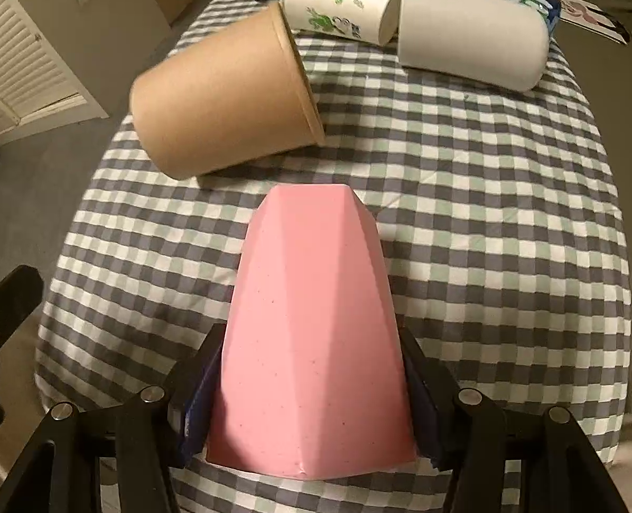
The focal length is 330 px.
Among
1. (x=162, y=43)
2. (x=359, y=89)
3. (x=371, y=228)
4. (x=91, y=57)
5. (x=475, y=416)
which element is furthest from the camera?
(x=162, y=43)

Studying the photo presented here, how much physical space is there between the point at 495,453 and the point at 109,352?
0.196 meters

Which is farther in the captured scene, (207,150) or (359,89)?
(359,89)

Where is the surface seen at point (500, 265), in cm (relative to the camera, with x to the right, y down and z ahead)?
(9.5, 0.5, 14.9)

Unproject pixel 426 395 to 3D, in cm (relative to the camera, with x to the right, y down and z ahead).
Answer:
(2.9, 3.7, 7.6)

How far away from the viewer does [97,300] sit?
17.4 centimetres

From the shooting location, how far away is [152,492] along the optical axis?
4.4 centimetres

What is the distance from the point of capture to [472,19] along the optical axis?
0.142m

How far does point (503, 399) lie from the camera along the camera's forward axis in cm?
12.7

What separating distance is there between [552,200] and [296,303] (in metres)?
0.167

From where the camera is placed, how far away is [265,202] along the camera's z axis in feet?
0.372

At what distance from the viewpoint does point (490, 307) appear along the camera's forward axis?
143 mm

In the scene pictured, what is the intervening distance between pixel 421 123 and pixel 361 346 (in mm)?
157

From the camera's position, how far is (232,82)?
125mm

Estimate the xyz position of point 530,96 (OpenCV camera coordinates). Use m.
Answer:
(0.162, -0.118, 0.183)

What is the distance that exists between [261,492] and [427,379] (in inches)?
4.19

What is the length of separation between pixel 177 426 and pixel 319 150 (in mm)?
165

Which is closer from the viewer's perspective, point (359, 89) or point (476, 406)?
point (476, 406)

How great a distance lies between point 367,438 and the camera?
0.243 feet

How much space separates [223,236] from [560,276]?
7.46 inches

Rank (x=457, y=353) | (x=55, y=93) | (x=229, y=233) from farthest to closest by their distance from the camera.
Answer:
(x=55, y=93)
(x=229, y=233)
(x=457, y=353)

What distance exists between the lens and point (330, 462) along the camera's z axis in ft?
0.227

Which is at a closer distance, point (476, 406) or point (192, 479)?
point (476, 406)
